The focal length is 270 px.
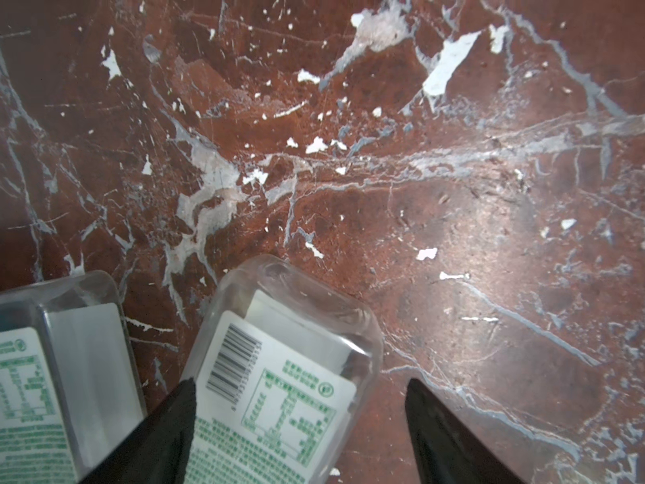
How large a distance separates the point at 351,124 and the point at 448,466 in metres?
0.115

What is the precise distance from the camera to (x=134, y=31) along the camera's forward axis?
0.124 m

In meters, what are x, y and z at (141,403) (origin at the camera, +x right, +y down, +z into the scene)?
(-0.101, 0.083, 0.142)

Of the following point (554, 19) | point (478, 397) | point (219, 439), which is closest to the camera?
point (219, 439)

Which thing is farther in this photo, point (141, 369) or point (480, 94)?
point (141, 369)

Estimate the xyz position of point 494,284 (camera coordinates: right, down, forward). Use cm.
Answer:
(7.5, 1.8, 12.6)

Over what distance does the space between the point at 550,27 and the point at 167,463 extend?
0.194m

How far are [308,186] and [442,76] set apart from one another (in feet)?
0.230

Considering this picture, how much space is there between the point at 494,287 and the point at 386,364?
2.29 inches

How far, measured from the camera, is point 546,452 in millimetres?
133

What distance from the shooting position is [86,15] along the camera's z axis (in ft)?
0.410

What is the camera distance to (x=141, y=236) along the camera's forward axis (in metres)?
0.137

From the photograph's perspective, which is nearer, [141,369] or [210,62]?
[210,62]

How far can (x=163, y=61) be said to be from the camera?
0.125 meters

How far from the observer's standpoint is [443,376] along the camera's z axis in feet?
0.435

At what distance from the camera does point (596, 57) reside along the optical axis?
11.3 cm

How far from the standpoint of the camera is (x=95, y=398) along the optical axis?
11.5cm
